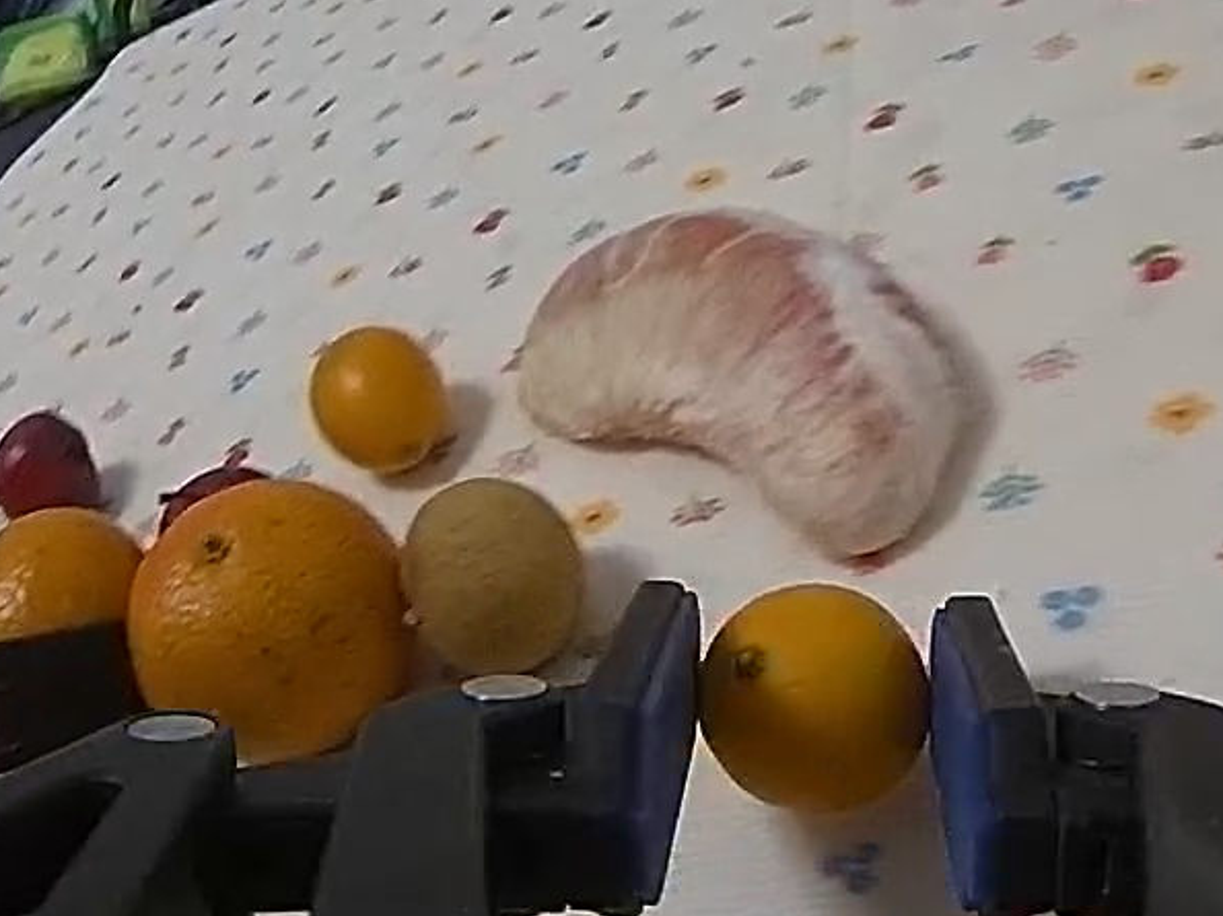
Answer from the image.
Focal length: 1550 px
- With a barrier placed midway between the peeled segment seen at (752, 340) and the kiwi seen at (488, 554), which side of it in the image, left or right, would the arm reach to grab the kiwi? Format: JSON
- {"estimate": "left"}
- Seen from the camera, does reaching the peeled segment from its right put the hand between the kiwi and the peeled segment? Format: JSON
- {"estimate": "no"}
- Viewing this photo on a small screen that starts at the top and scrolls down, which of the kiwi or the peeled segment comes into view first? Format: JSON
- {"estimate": "the peeled segment"}
